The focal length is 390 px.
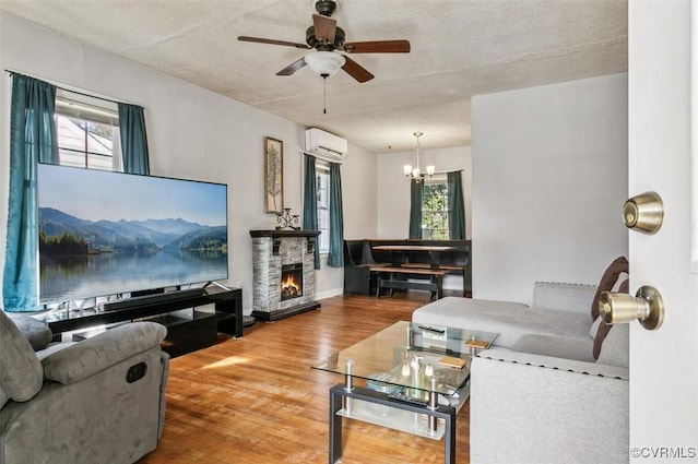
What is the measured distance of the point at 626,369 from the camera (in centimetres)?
139

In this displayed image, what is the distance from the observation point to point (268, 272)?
504cm

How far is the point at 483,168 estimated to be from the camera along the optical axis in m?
4.95

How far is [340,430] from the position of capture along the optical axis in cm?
194

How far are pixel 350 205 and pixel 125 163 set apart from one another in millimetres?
4555

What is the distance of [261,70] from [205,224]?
1685 mm

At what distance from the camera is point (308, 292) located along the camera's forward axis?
584 centimetres

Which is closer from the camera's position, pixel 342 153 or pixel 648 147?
pixel 648 147

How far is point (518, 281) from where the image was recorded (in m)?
4.78

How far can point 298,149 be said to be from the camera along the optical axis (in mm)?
6122

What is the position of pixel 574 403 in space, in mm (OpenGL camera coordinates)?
(762, -581, -1328)

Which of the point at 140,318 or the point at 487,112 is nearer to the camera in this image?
the point at 140,318

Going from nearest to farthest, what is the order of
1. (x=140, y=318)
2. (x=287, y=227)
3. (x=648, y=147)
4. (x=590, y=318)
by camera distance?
(x=648, y=147) < (x=590, y=318) < (x=140, y=318) < (x=287, y=227)

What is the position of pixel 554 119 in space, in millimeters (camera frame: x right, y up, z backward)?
(2369, 1298, -4533)

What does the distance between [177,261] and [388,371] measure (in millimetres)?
2564

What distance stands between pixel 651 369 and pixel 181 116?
15.1 feet

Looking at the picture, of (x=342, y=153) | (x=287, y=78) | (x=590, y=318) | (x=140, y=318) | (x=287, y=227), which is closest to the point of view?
(x=590, y=318)

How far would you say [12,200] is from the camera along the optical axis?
2887 millimetres

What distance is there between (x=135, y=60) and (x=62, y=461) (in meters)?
3.52

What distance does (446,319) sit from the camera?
311cm

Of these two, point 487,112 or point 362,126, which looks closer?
point 487,112

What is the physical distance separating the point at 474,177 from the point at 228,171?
10.2ft

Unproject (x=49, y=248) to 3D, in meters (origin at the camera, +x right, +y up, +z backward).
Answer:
(-2.15, -0.12, -2.82)
